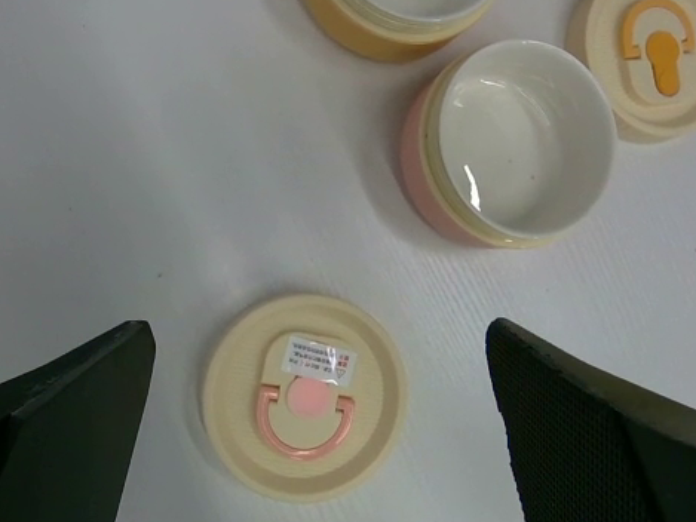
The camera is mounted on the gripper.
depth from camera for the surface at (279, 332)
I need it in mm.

around 320 mm

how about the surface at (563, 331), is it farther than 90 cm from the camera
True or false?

false

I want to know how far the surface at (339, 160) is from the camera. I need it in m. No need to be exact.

around 0.35 m

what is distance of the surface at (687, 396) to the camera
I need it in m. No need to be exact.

around 0.41 m

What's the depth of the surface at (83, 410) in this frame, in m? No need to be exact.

around 0.11 m

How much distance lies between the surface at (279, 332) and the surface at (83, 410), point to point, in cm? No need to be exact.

around 22 cm

